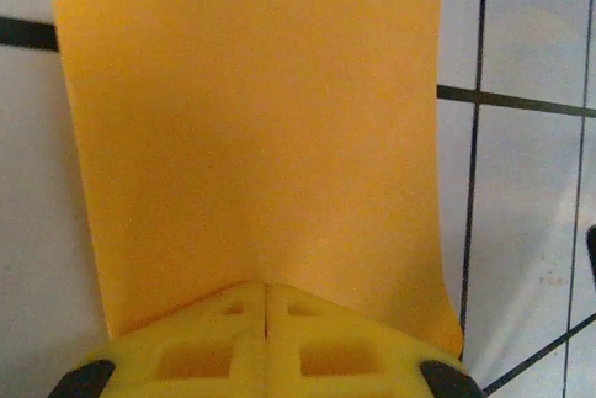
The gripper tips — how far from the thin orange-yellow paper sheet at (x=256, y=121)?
3.6 centimetres
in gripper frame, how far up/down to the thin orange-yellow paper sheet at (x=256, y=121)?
up 3.3 centimetres
